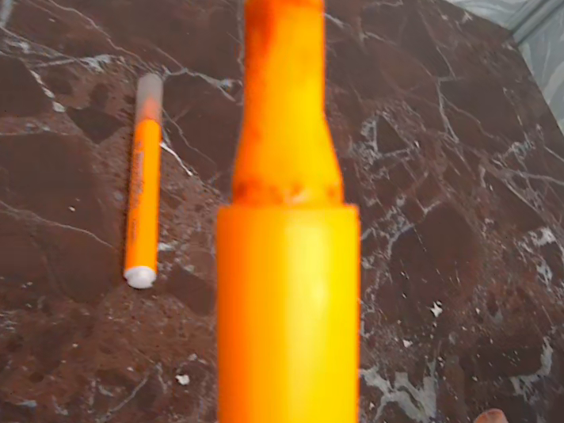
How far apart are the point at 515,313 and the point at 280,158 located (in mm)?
466

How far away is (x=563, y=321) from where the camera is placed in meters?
0.50

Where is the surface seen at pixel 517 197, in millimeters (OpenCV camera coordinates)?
(253, -11, 571)

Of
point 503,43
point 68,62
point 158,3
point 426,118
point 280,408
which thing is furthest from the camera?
point 503,43

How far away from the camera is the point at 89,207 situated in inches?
11.32

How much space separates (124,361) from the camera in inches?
10.03

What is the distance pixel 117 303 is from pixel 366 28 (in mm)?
404

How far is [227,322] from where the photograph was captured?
0.167ft

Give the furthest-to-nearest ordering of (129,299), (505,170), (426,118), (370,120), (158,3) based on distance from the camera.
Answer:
1. (505,170)
2. (426,118)
3. (370,120)
4. (158,3)
5. (129,299)

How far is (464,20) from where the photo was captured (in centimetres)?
72.9

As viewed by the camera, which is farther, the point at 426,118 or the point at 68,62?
the point at 426,118

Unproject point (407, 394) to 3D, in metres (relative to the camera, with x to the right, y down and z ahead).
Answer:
(0.084, 0.115, 0.345)

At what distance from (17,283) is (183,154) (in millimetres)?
129

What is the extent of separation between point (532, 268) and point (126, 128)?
401mm

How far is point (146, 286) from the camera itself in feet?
0.91

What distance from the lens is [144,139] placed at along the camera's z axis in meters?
0.32

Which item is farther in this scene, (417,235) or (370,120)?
(370,120)

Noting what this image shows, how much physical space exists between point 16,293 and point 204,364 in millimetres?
96

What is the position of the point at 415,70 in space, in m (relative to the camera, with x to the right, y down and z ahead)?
(0.142, -0.137, 0.579)

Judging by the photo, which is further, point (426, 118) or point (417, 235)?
point (426, 118)

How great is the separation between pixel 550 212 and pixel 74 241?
52.2 centimetres

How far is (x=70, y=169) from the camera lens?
292mm

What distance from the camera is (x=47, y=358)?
23.8 cm
